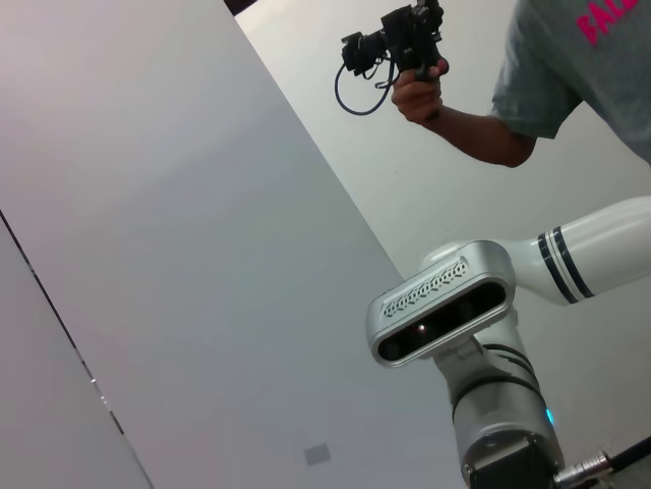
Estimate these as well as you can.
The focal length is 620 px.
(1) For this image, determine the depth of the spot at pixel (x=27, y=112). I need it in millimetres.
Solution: Roughly 892 mm
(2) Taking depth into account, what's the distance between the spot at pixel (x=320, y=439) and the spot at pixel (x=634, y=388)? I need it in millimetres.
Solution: Roughly 1937 mm
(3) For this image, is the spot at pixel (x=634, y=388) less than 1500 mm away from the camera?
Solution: No
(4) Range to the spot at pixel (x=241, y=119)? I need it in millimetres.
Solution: Roughly 842 mm
